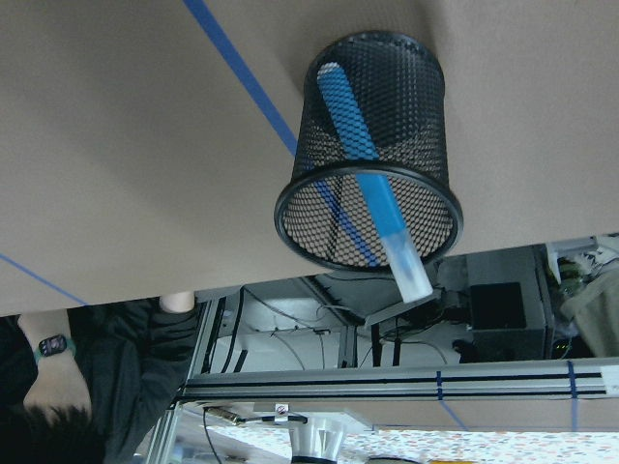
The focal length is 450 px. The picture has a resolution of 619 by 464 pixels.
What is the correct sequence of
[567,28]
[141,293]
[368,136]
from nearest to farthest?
[368,136] → [567,28] → [141,293]

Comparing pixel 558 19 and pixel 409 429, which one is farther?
pixel 409 429

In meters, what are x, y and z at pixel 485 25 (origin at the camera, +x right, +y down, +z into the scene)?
(0.091, -0.106, 0.231)

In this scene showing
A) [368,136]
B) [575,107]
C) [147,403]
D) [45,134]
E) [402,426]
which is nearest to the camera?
[368,136]

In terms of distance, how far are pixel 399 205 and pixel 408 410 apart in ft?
2.927

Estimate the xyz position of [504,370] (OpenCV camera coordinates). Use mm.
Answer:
(398, 287, 910)

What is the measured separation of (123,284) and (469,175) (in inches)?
17.21

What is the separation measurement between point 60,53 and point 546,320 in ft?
4.947

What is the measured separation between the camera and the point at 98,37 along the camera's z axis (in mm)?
262

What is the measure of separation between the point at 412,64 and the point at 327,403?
970mm

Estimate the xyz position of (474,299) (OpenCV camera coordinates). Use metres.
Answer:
(0.568, 0.238, 1.540)

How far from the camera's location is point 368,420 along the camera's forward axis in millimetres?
1172

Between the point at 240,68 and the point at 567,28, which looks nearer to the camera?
the point at 567,28

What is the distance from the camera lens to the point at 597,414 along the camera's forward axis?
90.5 centimetres

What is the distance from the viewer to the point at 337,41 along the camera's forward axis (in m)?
0.246

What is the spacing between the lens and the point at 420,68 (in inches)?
9.17

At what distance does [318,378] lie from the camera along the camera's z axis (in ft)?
3.541

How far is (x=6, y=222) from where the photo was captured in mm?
462

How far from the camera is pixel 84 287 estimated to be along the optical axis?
1.908 ft

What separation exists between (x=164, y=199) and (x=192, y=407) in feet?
3.352

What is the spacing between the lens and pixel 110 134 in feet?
1.089

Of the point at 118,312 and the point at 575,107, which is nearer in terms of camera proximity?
the point at 575,107

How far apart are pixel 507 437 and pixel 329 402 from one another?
1.648 feet
